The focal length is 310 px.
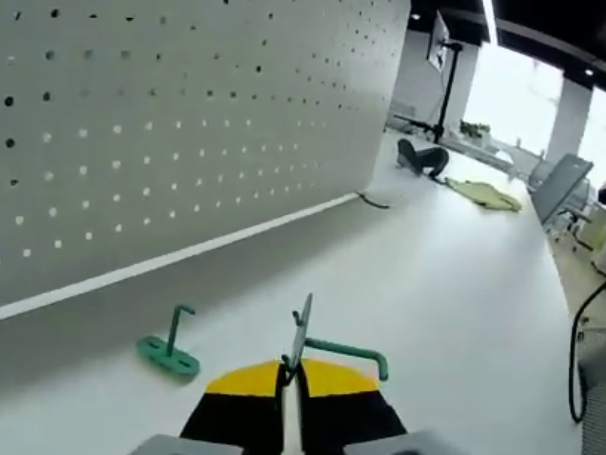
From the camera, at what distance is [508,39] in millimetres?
3861

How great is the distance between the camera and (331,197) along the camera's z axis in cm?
47.2

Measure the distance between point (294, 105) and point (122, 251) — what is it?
0.223m

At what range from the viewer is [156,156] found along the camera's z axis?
21.5 cm

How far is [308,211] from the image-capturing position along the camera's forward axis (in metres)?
0.449

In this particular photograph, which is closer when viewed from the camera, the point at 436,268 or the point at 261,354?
the point at 261,354

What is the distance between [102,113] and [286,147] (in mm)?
207

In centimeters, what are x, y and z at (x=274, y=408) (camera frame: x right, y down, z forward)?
(-0.7, 4.9, 7.4)

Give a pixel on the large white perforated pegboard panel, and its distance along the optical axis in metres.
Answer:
[128,73], 0.165 metres

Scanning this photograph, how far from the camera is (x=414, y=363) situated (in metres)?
0.226

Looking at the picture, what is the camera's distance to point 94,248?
7.92 inches

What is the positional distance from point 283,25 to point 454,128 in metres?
3.770

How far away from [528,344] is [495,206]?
58.1cm

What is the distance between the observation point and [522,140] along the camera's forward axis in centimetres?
435.1

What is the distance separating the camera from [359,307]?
0.279m

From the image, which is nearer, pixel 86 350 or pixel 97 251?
pixel 86 350

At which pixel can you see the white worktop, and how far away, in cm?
(454, 282), 35.3 cm

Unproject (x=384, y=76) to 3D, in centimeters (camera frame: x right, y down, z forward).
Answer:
(13.3, -23.8, 44.6)
